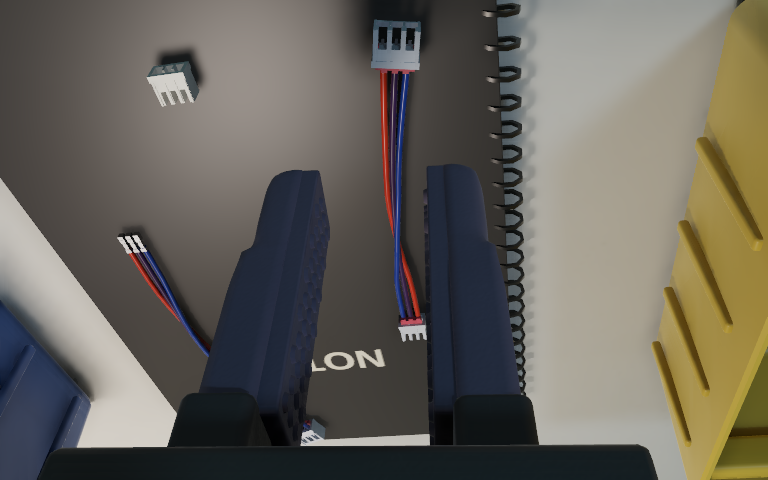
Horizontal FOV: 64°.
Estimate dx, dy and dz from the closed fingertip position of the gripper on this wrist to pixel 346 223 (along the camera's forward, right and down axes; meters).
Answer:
(0.054, -0.010, 0.004)

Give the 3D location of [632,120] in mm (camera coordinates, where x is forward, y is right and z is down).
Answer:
(171, 69, -33)

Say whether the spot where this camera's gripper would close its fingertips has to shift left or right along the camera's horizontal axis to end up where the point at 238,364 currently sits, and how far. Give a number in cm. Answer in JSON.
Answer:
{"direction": "left", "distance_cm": 2.0}

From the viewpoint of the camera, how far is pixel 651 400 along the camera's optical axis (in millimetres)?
267

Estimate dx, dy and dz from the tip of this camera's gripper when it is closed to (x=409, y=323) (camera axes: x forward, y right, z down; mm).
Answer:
(78, 10, 37)

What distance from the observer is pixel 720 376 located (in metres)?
0.17

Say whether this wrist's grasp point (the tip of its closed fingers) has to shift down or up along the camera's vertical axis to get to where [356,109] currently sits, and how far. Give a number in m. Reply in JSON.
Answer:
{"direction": "up", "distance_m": 0.024}

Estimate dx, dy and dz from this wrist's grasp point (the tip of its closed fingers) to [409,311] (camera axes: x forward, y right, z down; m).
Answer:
(0.075, 0.010, 0.033)

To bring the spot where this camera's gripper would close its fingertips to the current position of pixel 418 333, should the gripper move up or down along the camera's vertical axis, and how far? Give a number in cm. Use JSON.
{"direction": "down", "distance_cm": 4.1}

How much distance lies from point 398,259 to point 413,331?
34mm

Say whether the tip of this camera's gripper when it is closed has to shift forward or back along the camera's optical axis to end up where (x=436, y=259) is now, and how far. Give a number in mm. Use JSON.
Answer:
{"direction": "back", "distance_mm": 26}

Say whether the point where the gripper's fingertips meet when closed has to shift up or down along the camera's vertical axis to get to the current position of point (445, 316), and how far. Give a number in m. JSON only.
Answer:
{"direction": "down", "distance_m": 0.021}

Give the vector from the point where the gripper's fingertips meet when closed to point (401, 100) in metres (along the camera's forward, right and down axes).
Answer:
(0.020, 0.006, -0.025)

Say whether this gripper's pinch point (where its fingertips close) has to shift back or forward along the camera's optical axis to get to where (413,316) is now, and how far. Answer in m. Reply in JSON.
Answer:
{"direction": "forward", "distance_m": 0.081}

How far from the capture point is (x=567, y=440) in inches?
11.54

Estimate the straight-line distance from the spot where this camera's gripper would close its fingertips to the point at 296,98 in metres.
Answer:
0.04

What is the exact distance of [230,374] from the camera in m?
0.09

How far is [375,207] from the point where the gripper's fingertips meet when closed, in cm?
5.0
